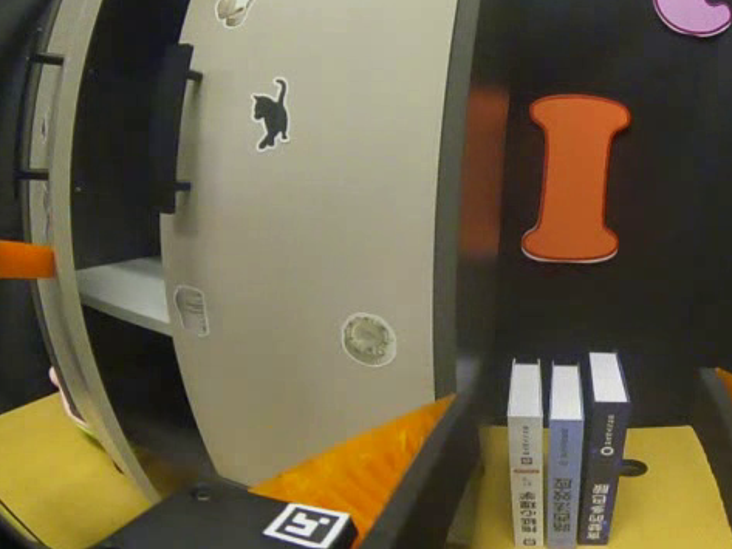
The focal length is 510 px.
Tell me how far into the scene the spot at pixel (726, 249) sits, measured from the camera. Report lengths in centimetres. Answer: 66.6 centimetres.
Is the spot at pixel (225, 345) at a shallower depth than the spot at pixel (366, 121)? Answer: No.
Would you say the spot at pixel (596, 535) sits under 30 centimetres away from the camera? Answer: No.
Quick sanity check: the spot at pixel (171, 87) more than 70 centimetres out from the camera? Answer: No.
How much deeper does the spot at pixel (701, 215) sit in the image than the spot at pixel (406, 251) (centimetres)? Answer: 32.3 centimetres.
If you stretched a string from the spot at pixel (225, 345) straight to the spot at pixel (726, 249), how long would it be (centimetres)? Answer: 77.4 centimetres.
